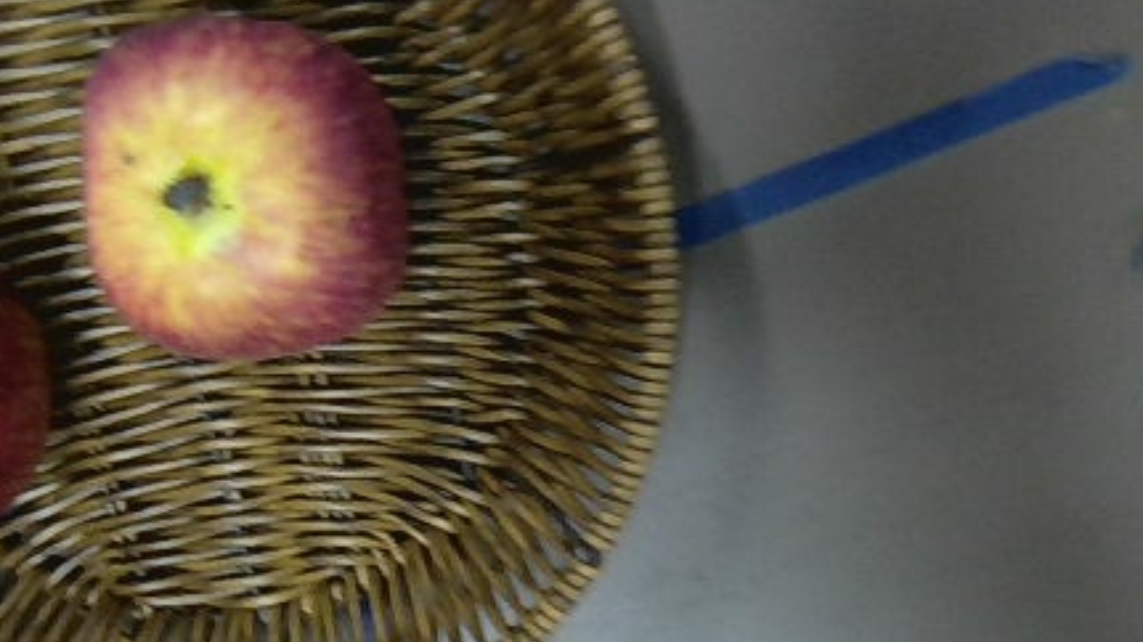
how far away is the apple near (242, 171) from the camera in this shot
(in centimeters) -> 22.2
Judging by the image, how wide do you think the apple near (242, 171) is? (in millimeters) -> 59
